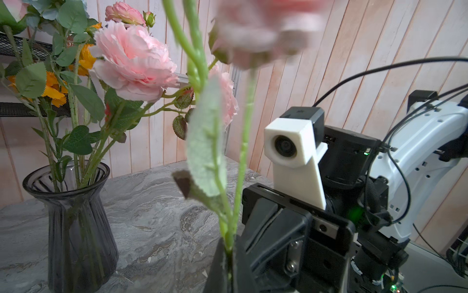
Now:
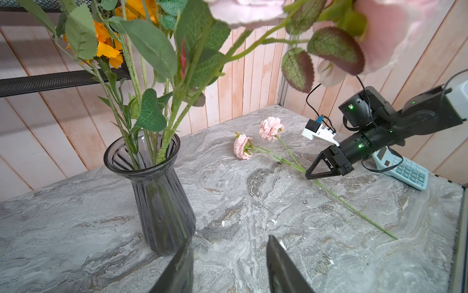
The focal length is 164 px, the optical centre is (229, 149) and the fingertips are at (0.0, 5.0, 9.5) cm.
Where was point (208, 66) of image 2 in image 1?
[130, 117]
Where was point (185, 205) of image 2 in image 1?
[109, 242]
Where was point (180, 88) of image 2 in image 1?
[106, 128]
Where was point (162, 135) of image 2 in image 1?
[88, 162]
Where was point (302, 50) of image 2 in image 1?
[182, 117]
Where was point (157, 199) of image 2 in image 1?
[75, 227]
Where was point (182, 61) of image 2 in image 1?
[107, 112]
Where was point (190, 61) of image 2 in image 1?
[115, 113]
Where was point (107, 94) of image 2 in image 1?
[43, 127]
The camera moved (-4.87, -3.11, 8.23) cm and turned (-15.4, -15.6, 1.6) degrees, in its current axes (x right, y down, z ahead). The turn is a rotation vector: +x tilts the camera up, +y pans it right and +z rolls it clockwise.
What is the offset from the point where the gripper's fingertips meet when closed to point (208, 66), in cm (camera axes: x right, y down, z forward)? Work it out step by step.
Match in image 1: (130, 117)
Lens distortion: small
Corrected for the turn = (130, 117) rotated by (15.4, 15.6, -1.6) degrees = (177, 77)
Disparity in x = 177 - 208 = -31 px
Pixels from centre = 177 - 229 = -52 px
Depth = (focal length × move right - pixels from centre × move ahead) / disparity = (164 × (-4.87) - (-52) × 8.23) / (-31) = (-798.68 - (-427.96)) / (-31) = -370.72 / (-31) = 12.0 cm
Right of the camera ≈ -1.6 cm
Down from the camera ≈ -5.7 cm
From the fingertips = (right, down, depth) - fingertips = (-1.6, -5.7, 12.0) - (0.0, 5.0, 9.5) = (-1.6, -10.7, 2.5) cm
Is that point where the fingertips would close? no
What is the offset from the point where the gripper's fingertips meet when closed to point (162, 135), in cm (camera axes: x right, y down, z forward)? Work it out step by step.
Match in image 1: (88, 162)
Lens distortion: small, but non-square pixels can throw off triangulation
Depth by eye ≈ 18.2 cm
Right of the camera = (x - centre x) × depth / focal length = (162 - 229) × 18.2 / 164 = -7.4 cm
Down from the camera = (y - centre y) × depth / focal length = (135 - 149) × 18.2 / 164 = -1.6 cm
From the fingertips = (right, down, depth) - fingertips = (-7.4, -1.6, 18.2) - (0.0, 5.0, 9.5) = (-7.4, -6.6, 8.7) cm
Is that point where the fingertips would close? no
